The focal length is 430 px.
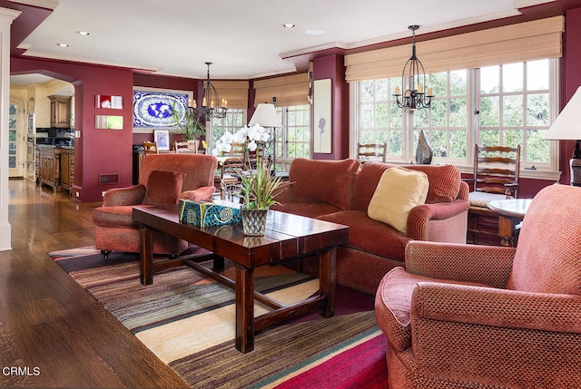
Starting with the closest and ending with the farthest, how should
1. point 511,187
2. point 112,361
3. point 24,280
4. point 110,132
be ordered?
1. point 112,361
2. point 24,280
3. point 511,187
4. point 110,132

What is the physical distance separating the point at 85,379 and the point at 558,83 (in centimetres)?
470

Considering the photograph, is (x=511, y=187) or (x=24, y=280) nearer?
(x=24, y=280)

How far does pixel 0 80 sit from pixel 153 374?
3641 mm

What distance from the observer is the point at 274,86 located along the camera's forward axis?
26.9 feet

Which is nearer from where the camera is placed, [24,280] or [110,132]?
[24,280]

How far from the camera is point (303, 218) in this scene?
287 cm

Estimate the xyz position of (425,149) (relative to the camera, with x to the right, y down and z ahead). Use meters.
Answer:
(1.47, -0.49, 4.64)

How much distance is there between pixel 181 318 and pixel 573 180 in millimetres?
2419

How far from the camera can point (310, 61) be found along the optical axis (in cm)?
657

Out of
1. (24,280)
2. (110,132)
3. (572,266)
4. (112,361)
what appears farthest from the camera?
(110,132)

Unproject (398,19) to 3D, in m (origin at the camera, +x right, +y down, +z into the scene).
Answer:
(1.17, -1.89, 4.61)

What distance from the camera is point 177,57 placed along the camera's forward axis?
271 inches

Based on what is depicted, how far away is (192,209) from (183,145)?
5921mm

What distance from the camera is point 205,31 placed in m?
5.26

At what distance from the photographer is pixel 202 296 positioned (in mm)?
2898

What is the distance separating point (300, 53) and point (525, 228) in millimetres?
5028

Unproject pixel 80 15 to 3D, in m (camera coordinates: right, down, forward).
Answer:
(-2.29, -1.95, 4.66)

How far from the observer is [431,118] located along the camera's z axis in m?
5.52

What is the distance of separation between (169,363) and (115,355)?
0.29 metres

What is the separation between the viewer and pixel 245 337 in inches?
82.6

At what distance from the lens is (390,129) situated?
19.7 ft

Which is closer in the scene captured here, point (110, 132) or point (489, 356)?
point (489, 356)
